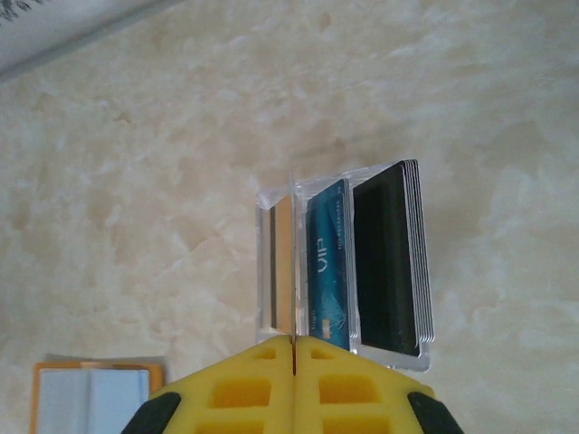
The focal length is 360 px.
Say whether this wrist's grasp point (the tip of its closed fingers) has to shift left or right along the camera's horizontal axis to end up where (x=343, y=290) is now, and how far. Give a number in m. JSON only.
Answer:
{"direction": "right", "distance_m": 0.028}

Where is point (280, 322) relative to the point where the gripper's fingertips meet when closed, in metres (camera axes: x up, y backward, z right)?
(-0.030, -0.136, -0.006)

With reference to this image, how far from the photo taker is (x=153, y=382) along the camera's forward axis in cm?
28.7

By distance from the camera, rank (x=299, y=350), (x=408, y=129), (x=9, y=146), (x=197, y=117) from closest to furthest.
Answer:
(x=299, y=350)
(x=408, y=129)
(x=197, y=117)
(x=9, y=146)

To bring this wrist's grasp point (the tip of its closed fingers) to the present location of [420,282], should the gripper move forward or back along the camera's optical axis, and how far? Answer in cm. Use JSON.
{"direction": "forward", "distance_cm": 6.8}

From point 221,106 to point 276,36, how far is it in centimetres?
7.7

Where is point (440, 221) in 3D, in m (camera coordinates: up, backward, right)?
(0.000, -0.228, 0.097)

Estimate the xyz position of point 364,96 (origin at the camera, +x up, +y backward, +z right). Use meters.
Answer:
(0.093, -0.265, 0.056)

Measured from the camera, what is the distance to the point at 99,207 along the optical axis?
362mm

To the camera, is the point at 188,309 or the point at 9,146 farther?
the point at 9,146

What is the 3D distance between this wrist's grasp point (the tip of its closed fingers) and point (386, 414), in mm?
39

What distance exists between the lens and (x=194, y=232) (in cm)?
30.7

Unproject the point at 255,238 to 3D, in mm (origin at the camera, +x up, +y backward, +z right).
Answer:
(-14, -281, -27)

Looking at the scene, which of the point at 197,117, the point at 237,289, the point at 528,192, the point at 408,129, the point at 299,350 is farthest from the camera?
the point at 197,117

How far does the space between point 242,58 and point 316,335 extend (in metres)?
0.249

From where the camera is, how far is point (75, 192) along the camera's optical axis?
1.251ft

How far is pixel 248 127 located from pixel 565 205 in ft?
0.755

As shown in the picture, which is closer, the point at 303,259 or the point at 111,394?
the point at 303,259

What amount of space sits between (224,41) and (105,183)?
0.612ft

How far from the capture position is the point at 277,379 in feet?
0.224

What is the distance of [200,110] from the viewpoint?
329 mm

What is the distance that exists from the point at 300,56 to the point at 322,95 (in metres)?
0.044

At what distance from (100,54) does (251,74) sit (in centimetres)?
21.8

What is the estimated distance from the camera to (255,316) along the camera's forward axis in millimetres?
269

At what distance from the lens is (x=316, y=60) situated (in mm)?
288

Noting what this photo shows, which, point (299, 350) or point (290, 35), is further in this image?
point (290, 35)

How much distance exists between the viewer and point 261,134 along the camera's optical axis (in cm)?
29.6
